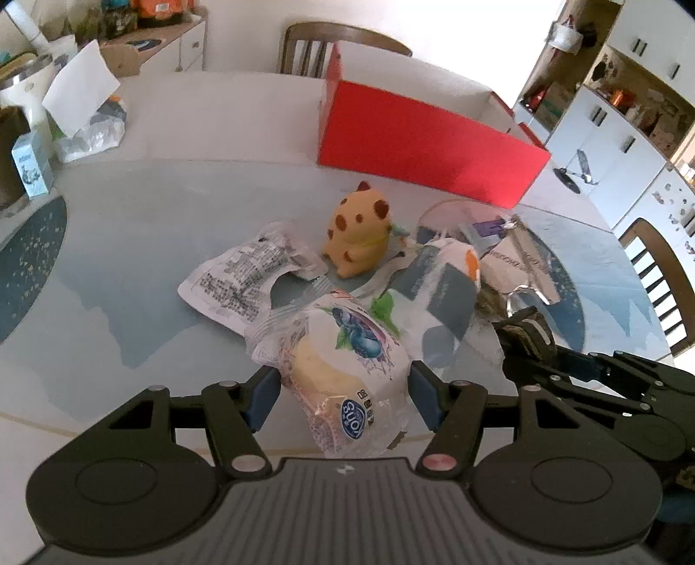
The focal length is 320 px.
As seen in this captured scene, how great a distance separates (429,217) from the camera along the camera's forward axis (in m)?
0.35

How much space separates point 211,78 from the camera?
0.45m

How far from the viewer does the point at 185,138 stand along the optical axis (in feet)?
1.09

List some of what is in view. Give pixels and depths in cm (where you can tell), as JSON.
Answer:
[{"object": "clear-wrapped blueberry bun", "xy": [348, 347]}, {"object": "tissue pack", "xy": [98, 136], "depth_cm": 27.4}, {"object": "white printed wrapper", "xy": [238, 278], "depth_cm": 22.6}, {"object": "yellow spotted plush toy", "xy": [358, 235], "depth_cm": 22.6}, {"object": "small blue carton", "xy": [32, 170]}, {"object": "box", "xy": [342, 47]}]

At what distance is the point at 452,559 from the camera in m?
0.03

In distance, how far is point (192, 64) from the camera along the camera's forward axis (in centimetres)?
75.4

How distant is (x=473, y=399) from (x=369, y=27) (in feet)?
4.12

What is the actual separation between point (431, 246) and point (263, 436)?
0.563 ft

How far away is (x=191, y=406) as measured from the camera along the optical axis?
8.6cm

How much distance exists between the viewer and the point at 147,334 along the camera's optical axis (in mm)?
199

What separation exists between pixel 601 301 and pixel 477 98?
0.38 metres

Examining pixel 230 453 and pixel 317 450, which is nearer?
pixel 230 453

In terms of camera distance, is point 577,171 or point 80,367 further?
point 577,171

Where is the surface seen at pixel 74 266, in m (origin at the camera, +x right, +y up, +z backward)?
(-0.233, 0.020, -0.208)

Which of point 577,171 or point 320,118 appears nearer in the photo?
point 320,118

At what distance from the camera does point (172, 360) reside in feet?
0.64

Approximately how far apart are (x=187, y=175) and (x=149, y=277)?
13.0cm

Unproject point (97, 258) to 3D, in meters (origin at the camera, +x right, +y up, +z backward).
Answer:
(-0.210, 0.026, -0.219)
